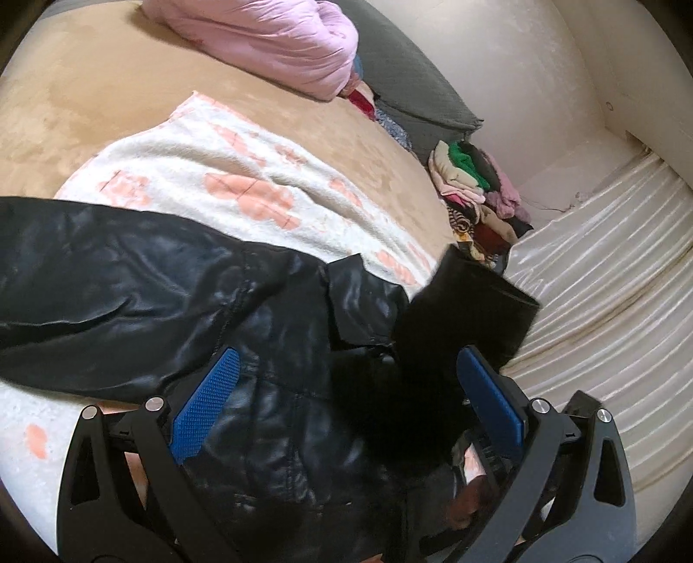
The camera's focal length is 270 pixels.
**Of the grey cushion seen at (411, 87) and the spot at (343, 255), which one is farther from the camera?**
Probably the grey cushion seen at (411, 87).

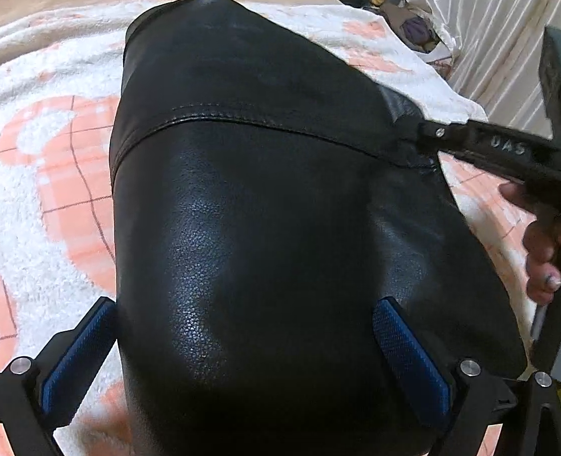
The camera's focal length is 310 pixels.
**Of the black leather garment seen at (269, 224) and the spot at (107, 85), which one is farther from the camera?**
Probably the spot at (107, 85).

